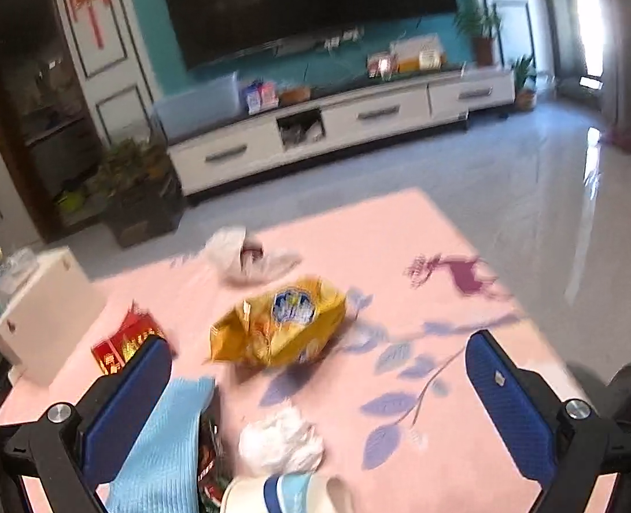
Does the yellow bag @ <280, 322> appear deeper in the image than the crumpled tissue @ <282, 444>?
Yes.
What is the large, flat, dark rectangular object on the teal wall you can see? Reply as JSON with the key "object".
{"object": "television"}
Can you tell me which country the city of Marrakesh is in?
Morocco
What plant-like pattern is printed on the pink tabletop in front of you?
A branch with bluish-purple leaves
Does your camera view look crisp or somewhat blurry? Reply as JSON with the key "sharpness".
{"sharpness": "somewhat blurry"}
When you look at this photo, can you tell me which of the two, the surface at <404, 372> or the TV cabinet @ <343, 125>, is positioned farther away from the camera that took it?
The TV cabinet @ <343, 125>.
Between the surface at <307, 105> and the surface at <540, 313>, which is further from where the shot was taken?
The surface at <307, 105>.
